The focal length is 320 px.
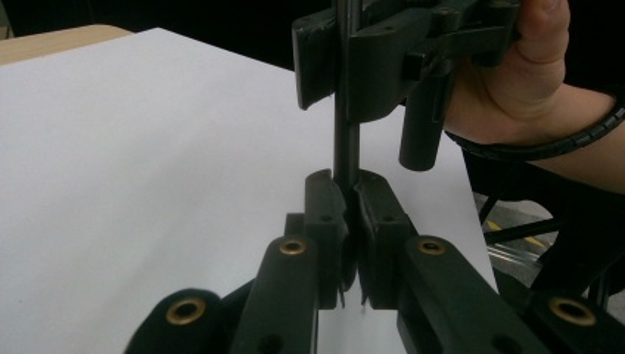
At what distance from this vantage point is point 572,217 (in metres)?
0.410

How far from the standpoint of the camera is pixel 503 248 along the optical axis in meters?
1.305

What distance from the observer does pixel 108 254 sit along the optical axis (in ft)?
0.614

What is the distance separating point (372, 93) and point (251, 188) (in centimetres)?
19.0

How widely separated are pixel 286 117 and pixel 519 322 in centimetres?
34.5

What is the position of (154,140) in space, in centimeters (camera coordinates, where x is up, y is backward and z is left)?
(3.2, -28.3, 14.1)

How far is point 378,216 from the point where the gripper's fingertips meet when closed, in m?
0.032

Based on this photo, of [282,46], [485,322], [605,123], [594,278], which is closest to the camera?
[485,322]

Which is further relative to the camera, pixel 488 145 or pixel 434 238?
pixel 488 145

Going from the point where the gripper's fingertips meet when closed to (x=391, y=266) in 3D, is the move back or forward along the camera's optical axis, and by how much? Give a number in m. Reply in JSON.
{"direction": "back", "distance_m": 0.034}

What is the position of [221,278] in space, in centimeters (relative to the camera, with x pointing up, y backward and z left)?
(-6.1, -19.3, 5.5)

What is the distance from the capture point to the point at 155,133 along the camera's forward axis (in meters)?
0.291

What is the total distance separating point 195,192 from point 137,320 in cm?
10.3

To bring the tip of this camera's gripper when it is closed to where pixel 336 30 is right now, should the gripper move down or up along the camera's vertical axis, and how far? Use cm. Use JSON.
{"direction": "up", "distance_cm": 4.5}

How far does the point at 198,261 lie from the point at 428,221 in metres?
0.194

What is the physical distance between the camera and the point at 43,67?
336mm

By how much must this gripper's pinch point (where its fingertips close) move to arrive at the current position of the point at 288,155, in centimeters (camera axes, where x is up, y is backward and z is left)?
(2.8, -20.1, 3.4)

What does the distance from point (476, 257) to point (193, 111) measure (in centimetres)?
30.4

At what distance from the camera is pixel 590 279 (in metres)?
0.428

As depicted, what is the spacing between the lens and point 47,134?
25.5 cm

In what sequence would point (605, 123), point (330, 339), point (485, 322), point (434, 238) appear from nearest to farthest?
point (485, 322), point (434, 238), point (330, 339), point (605, 123)

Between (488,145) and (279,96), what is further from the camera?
(279,96)

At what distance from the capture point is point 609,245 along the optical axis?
39.5 centimetres

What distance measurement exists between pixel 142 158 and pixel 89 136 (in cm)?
5.2

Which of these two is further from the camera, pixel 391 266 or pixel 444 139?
pixel 444 139

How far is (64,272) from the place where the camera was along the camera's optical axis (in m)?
0.173

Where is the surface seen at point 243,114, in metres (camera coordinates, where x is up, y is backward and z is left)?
(0.070, -0.358, 0.077)
